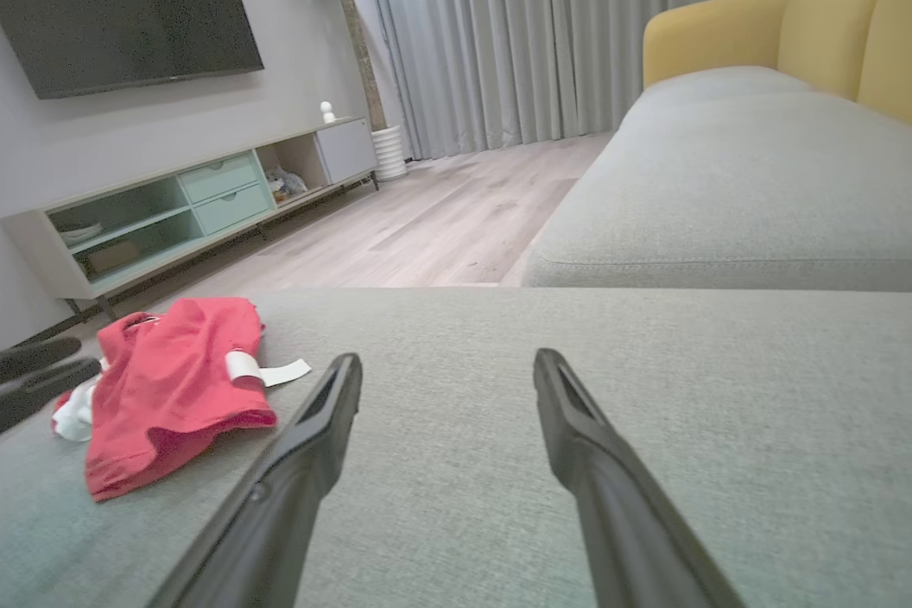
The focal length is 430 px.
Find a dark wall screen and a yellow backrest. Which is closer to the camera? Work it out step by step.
Dark wall screen: pixel (123, 28), depth ≈ 183.1 cm
Yellow backrest: pixel (881, 54), depth ≈ 91.6 cm
Compare the depths: 91.6 < 183.1
Closer to the camera: yellow backrest
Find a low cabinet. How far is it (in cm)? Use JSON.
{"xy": [190, 212], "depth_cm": 195.8}
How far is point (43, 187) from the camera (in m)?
1.731
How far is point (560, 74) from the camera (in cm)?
316.2
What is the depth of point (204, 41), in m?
2.159
